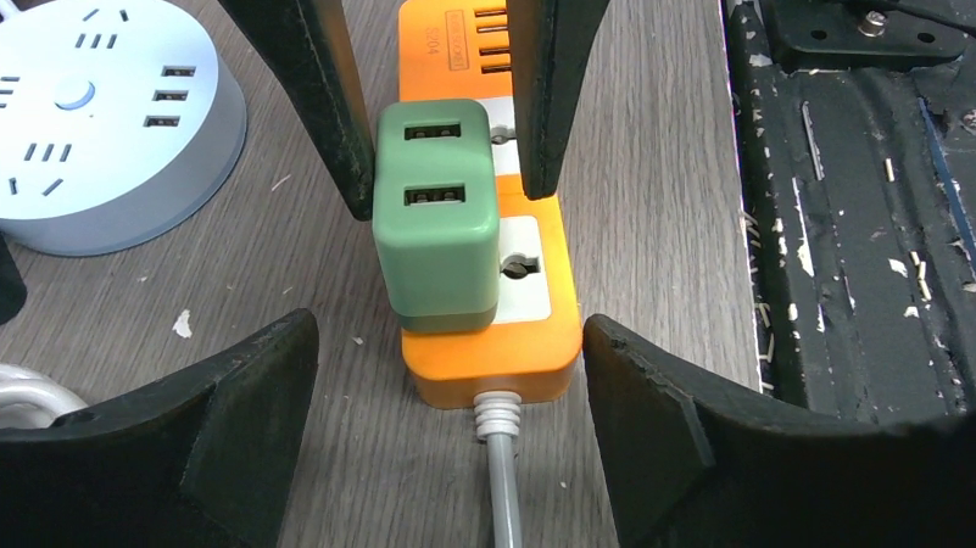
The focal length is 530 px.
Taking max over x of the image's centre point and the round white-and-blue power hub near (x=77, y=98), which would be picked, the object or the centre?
The centre
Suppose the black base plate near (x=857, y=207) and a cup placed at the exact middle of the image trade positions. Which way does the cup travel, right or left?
Right
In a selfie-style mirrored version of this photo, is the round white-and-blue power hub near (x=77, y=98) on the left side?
No
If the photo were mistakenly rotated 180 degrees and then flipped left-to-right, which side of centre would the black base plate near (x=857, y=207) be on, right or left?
Right
